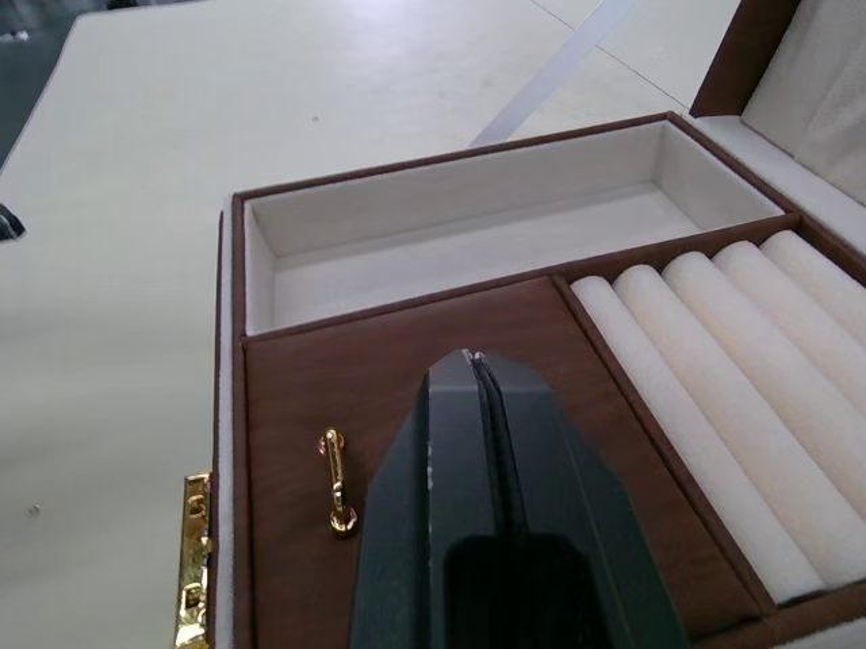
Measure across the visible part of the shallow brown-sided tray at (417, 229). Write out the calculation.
Real span ≈ 15.2 cm
Endpoints: (245, 269), (718, 162)
Span in pixels = sqrt((718 - 245)^2 + (269 - 162)^2) = 485 px
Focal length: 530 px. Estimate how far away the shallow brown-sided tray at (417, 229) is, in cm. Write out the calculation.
Depth = focal length * real span / span in pixels = 530 * 15.2 / 485 = 16.6 cm
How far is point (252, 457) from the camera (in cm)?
10.8
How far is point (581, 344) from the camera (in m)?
0.12
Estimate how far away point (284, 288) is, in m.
0.17
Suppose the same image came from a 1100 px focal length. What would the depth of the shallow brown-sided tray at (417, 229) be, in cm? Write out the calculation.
Depth = focal length * real span / span in pixels = 1100 * 15.2 / 485 = 34.5 cm
